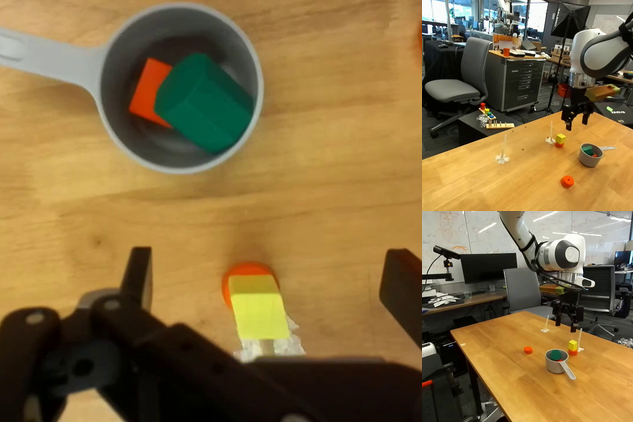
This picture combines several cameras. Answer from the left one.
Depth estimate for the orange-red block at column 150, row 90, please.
24.1 centimetres, roughly.
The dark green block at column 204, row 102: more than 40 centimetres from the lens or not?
No.
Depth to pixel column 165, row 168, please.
22.8 centimetres from the camera.
